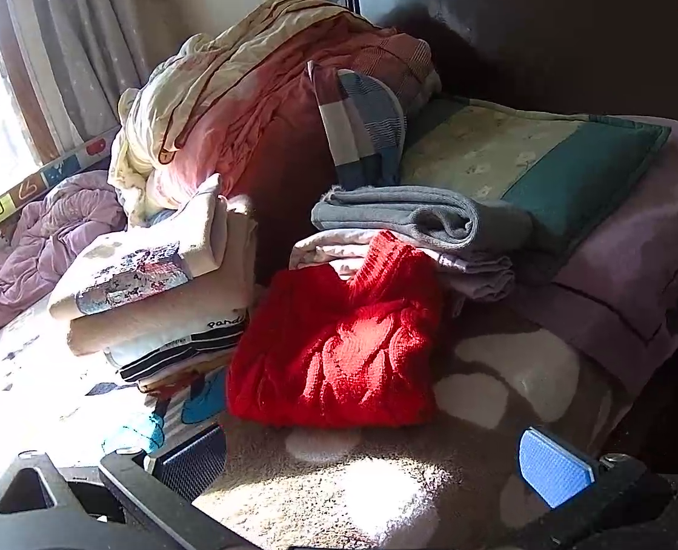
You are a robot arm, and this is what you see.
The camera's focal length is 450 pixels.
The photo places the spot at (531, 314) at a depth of 42 centimetres.
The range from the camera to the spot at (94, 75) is 159 centimetres.
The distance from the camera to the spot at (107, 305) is 44 centimetres.
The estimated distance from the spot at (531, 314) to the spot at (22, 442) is 74 centimetres.
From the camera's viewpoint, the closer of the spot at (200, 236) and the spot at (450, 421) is the spot at (450, 421).
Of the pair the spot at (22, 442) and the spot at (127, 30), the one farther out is the spot at (127, 30).
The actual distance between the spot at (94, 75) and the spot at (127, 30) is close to 24 centimetres.
